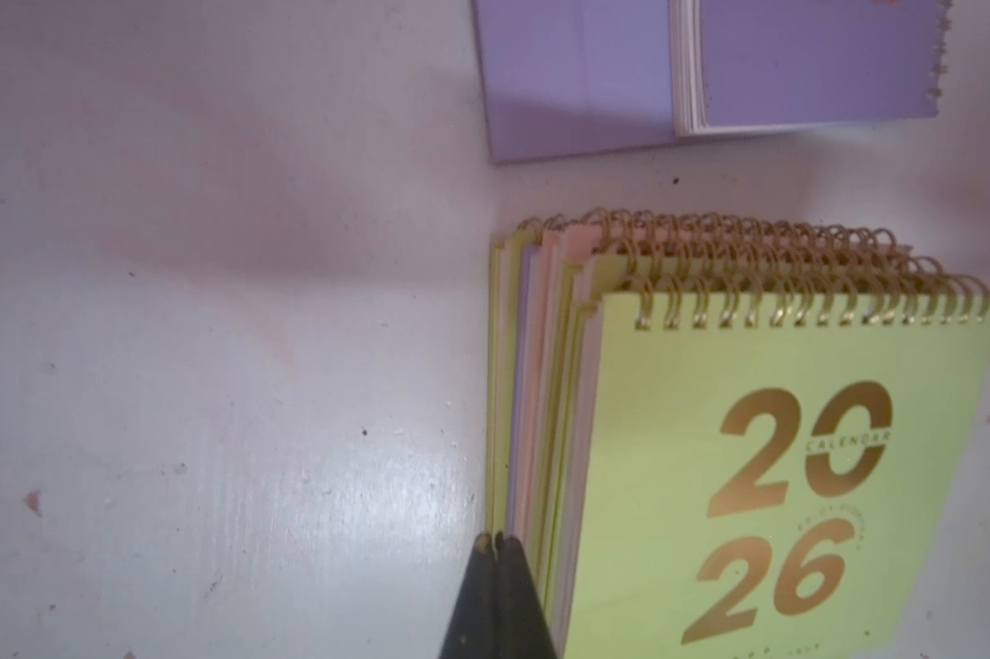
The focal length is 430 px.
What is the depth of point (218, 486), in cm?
14.5
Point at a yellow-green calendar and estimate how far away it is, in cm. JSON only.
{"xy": [736, 371], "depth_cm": 11.4}
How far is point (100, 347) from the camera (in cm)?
12.8
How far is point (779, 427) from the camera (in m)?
0.123
